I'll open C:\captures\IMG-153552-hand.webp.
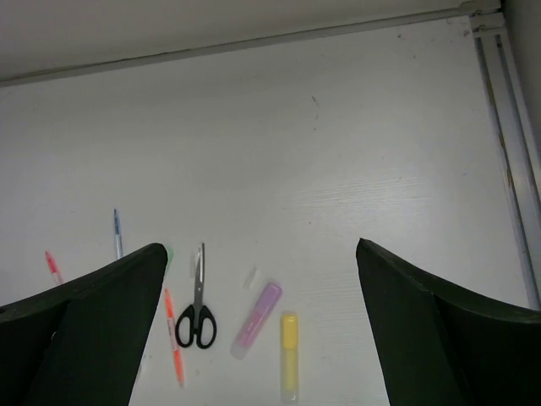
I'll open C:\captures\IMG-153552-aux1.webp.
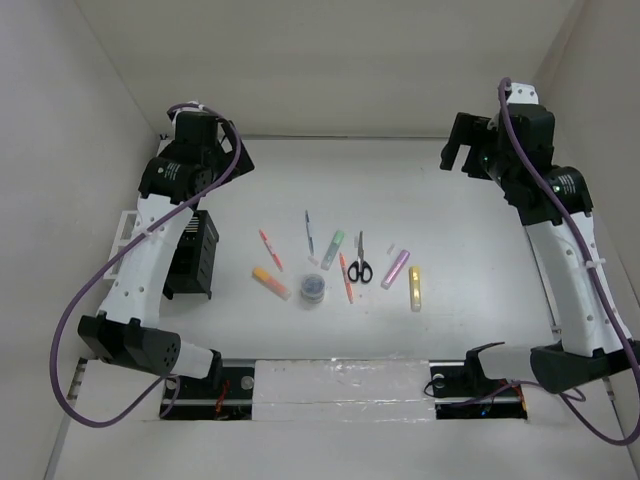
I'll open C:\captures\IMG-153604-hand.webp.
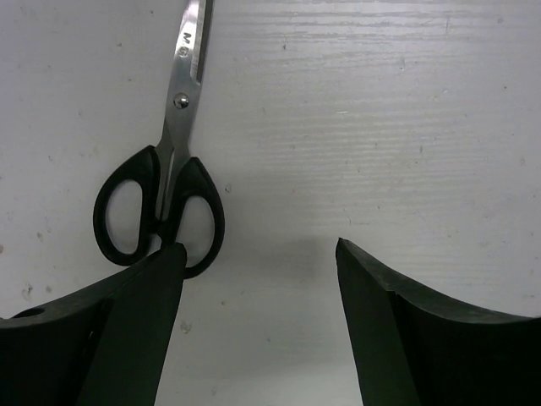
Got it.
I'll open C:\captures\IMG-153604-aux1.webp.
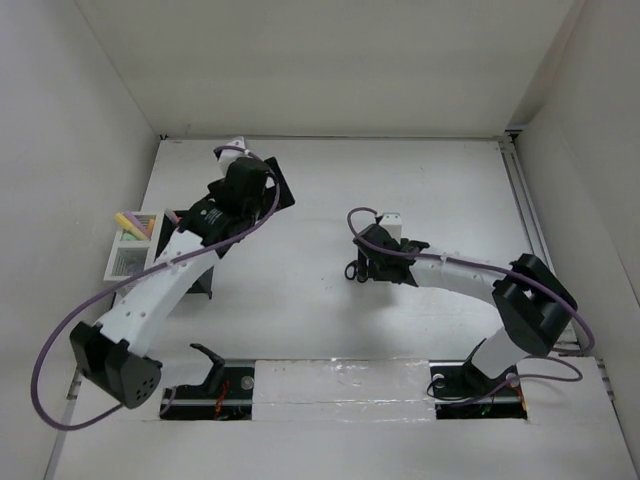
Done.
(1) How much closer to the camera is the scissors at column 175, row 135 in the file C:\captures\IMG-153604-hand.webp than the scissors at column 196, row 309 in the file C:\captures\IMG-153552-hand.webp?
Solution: 351 mm
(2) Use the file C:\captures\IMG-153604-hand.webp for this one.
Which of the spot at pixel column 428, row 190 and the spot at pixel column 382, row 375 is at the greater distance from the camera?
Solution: The spot at pixel column 428, row 190
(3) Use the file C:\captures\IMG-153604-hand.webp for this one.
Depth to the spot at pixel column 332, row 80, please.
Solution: 154 mm
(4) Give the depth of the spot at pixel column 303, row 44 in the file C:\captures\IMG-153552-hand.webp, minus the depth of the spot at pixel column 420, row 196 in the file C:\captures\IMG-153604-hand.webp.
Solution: 410 mm
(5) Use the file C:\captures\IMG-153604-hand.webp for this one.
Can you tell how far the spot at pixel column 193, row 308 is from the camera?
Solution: 184 mm
